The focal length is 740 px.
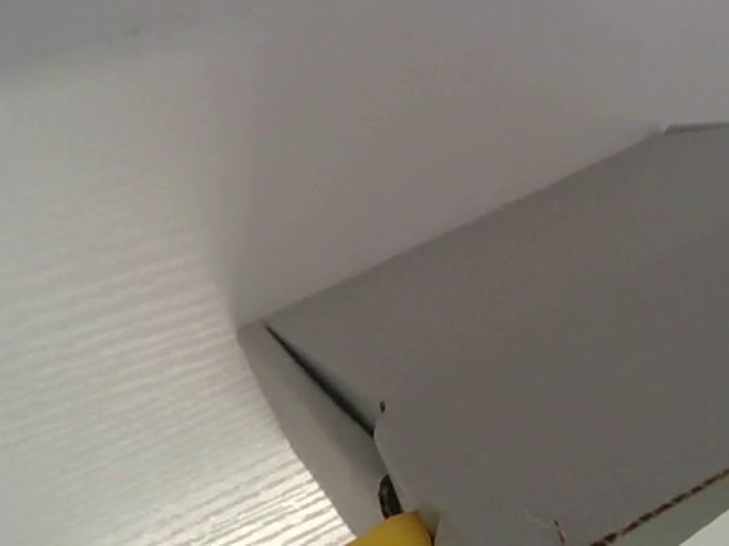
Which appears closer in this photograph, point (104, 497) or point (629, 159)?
point (104, 497)

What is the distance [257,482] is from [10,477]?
61 mm

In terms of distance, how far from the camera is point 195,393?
0.645 feet

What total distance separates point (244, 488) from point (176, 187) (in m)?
0.083

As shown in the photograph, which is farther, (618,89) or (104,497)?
(618,89)

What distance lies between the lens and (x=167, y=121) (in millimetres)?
185

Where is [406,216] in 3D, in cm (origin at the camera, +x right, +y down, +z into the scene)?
(1.2, -1.6, 21.0)

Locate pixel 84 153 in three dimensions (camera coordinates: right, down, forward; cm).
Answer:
(-6.6, -2.8, 18.0)

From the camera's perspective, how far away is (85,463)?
0.190 meters

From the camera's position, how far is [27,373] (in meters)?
0.183

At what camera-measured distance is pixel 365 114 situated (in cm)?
20.2

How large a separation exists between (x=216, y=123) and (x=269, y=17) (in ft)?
0.098

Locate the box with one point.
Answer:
(677, 305)

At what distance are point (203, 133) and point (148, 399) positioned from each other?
0.069 metres

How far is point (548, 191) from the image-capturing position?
0.713ft

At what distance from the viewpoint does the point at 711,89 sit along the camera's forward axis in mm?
241

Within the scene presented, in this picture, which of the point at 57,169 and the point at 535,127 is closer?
the point at 57,169

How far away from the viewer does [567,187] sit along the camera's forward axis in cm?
21.4
